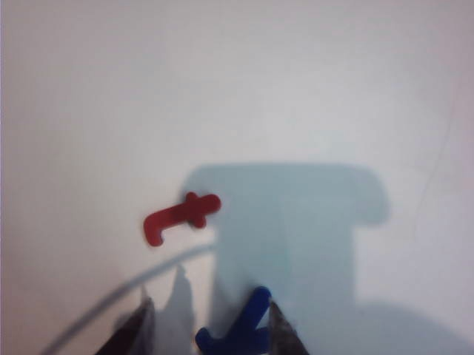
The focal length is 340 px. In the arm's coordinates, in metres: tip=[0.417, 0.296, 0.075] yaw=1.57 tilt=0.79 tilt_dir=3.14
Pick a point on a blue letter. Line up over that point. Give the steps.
Blue letter: at (235, 329)
Spot straight below the gripper: (218, 294)
Gap right in the image: about 0.007 m
Gap up in the image: about -0.012 m
Image right, in the arm's axes = (cos(yaw), sin(yaw)) = (cos(1.57), sin(1.57)) = (0.001, 1.000)
Image up, in the arm's axes = (-sin(yaw), cos(yaw)) = (-1.000, 0.001)
Move = gap right * image right + gap up * image up = 0.007 * (0.001, 1.000) + (-0.012) * (-1.000, 0.001) = (0.012, 0.007) m
Goal = tip + move = (0.417, 0.296) + (0.012, 0.007) = (0.429, 0.303) m
Distance to move = sqrt(0.012^2 + 0.007^2) = 0.014 m
Lined up already (within 0.02 m)? 0.014 < 0.02, so yes
